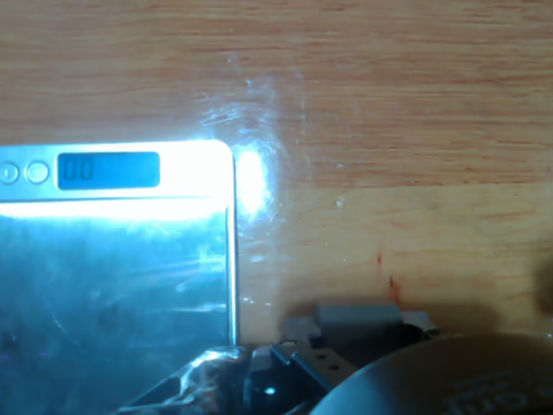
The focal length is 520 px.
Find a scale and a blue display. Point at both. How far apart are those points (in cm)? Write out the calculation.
Scale: pixel (110, 236), depth ≈ 21.9 cm
Blue display: pixel (89, 171), depth ≈ 22.3 cm
Difference in the image plane ≈ 3.0 cm
Depth difference = 22.3 − 21.9 = 0.4 cm
Total distance = √(difference in the image plane² + depth difference²) = √(3.0² + 0.4²) = 3.0 cm
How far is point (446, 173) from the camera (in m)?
0.234
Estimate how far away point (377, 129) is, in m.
0.235
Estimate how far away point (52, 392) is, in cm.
21.3
